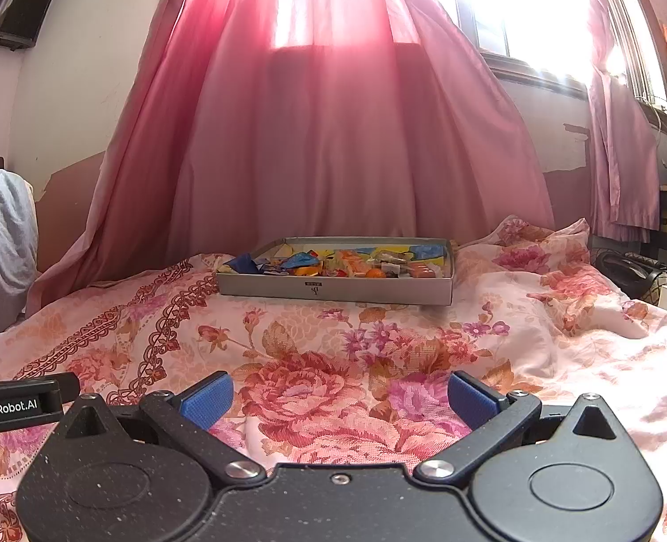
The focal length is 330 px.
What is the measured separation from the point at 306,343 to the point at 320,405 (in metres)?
0.09

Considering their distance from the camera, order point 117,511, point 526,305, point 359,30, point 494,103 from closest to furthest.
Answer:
point 117,511, point 526,305, point 494,103, point 359,30

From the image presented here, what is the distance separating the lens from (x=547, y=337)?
348mm

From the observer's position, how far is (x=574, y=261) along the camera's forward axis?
1.695 feet

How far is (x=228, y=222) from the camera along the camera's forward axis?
2.490 feet

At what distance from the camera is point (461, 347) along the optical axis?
0.36 metres

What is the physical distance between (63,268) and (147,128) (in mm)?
341

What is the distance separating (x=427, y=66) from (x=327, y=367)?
2.406 feet

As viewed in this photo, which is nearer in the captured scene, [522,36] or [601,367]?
[601,367]

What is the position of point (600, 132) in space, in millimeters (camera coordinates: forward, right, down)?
(628, 722, -398)

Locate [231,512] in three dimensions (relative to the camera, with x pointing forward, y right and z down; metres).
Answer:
(0.042, -0.017, 0.039)

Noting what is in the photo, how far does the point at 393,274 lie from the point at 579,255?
0.40 m

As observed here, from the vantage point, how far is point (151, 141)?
2.027 feet

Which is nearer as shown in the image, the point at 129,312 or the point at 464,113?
the point at 129,312

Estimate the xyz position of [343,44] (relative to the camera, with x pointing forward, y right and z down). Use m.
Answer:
(0.638, 0.021, -0.527)

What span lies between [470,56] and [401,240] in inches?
16.84

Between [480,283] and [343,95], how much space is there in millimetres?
514

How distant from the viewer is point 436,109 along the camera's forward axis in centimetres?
71.1

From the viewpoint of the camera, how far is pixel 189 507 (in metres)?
0.04

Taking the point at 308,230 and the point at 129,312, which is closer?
the point at 129,312

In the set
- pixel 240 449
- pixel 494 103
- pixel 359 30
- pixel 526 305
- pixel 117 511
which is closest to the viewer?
pixel 117 511

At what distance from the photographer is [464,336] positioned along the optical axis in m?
0.38

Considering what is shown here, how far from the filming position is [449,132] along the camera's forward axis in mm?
707
